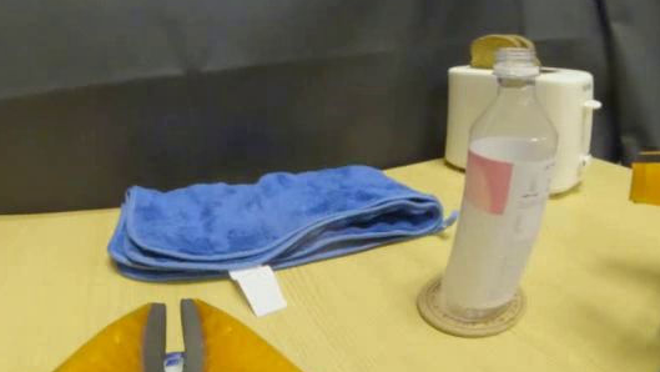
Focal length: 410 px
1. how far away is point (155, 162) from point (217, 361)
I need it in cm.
Roughly 44.0 centimetres.
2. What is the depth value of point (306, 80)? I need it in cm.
The camera is 53.7 centimetres from point (306, 80).
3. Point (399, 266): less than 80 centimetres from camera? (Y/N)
Y
